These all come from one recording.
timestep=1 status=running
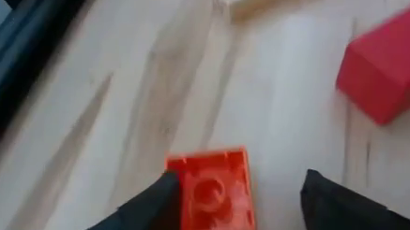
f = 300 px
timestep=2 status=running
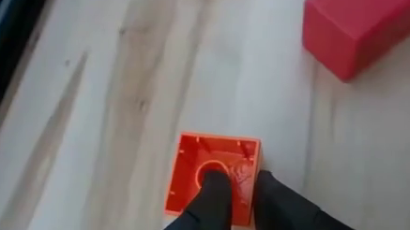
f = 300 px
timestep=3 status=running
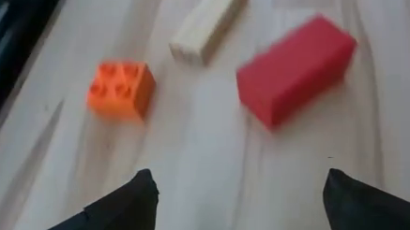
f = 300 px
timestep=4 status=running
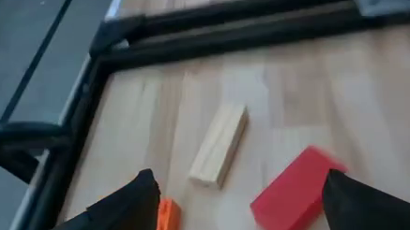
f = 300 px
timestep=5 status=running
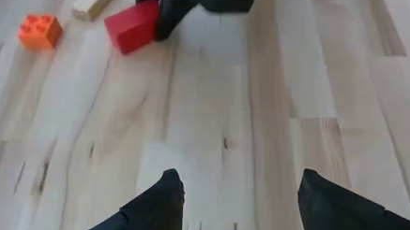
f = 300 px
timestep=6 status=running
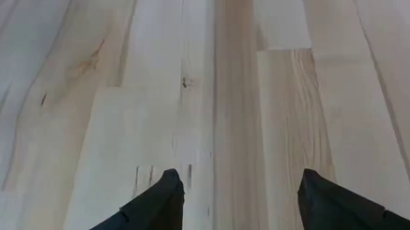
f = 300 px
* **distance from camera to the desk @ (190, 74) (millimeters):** 247
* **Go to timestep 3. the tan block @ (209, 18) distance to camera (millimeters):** 211
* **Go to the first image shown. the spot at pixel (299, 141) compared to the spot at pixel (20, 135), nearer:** spot at pixel (299, 141)
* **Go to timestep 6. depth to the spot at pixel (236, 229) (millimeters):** 178
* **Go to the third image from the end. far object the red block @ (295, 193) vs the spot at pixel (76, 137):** spot at pixel (76, 137)
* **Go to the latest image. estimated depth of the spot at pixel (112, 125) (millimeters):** 230
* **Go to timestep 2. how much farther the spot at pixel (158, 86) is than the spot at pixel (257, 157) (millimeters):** 48
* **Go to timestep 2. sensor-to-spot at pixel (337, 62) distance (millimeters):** 121
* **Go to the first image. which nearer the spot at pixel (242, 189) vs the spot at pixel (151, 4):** spot at pixel (242, 189)
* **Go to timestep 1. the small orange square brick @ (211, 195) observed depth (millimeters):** 110
